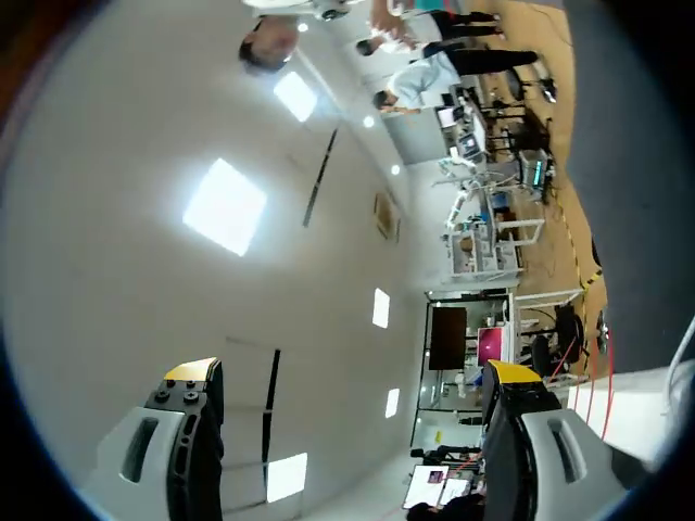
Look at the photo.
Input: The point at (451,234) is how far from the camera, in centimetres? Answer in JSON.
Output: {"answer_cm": 470.6}
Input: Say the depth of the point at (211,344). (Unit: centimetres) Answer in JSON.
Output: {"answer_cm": 135.0}
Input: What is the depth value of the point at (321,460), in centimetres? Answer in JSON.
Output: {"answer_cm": 215.2}
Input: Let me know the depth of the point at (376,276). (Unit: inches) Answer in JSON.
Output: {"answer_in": 150.4}
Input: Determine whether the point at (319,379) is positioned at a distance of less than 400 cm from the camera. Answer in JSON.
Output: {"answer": true}
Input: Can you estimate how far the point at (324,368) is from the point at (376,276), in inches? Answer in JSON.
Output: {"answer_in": 72.7}
